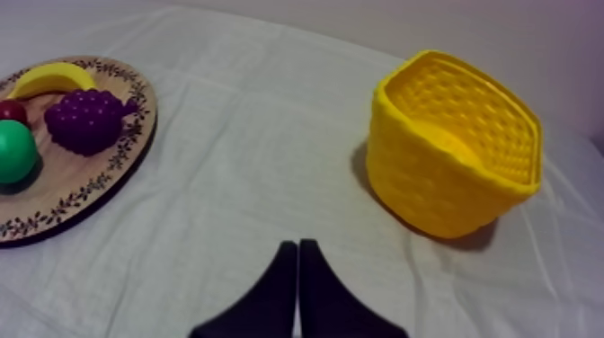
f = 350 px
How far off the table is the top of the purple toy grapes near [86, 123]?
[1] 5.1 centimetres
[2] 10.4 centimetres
[1]

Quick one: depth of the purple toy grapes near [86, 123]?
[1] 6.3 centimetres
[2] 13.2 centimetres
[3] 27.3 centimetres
[3]

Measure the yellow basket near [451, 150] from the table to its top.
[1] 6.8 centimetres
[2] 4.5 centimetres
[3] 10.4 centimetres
[3]

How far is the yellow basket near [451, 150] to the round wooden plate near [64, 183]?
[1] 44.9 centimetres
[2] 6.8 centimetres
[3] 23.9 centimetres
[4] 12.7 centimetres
[1]

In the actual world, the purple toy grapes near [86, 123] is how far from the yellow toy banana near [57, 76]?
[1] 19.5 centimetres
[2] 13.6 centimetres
[2]

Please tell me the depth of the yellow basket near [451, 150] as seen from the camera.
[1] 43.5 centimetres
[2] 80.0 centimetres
[1]

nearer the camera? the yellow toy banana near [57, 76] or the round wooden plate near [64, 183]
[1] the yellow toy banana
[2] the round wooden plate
[2]

